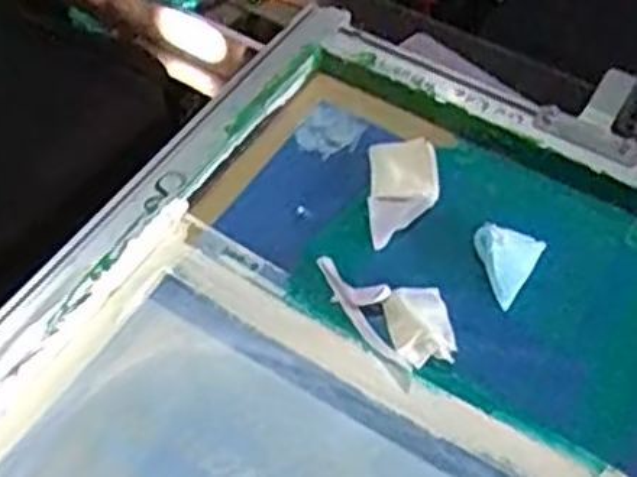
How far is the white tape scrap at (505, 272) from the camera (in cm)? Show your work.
Endpoints: (542, 240), (502, 310)
True span ≈ 5.9 cm
Span in the image = √((542 − 502)² + (310 − 240)²) = 81 px
Focal length ≈ 900 px
Depth = focal length × true span ÷ span in the image = 900 × 5.9 ÷ 81 = 65.6 cm
